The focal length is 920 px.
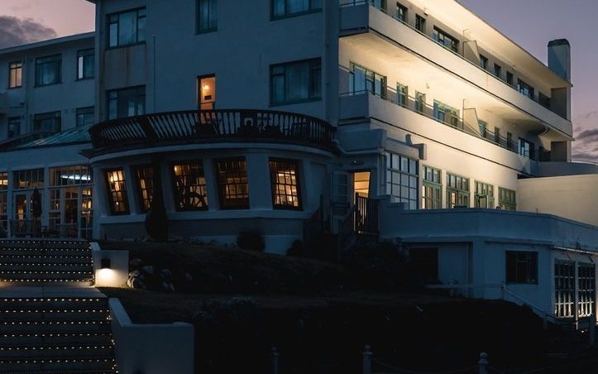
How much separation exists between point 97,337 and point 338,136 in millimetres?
21504

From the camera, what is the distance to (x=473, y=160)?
4974cm

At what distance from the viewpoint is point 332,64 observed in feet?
122

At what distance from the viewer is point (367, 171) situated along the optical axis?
123 ft

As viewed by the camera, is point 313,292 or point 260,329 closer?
point 260,329

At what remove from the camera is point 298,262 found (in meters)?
29.0

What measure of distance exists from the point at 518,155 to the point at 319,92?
2355cm

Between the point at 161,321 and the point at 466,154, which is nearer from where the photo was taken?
the point at 161,321

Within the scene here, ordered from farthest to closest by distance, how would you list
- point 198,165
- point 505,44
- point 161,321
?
point 505,44, point 198,165, point 161,321

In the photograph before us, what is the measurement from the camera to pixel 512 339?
28.1 metres

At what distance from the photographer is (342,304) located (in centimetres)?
2301

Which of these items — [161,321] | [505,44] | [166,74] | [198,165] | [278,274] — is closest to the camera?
[161,321]

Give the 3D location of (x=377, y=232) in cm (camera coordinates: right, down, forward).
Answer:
(306, 178, 3567)

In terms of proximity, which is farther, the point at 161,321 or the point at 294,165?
the point at 294,165

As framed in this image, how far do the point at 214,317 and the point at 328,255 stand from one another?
1602cm

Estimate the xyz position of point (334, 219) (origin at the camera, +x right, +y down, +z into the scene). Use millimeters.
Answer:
(1393, 1277, 35880)

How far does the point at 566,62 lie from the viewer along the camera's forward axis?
66.9 metres

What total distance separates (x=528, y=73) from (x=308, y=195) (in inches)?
1269

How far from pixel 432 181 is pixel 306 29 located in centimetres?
1097

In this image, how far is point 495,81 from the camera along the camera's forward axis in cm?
5113

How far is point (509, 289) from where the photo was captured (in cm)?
3436

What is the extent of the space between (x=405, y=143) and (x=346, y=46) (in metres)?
4.90

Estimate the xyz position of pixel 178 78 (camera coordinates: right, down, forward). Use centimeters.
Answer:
(-545, -491, 4122)
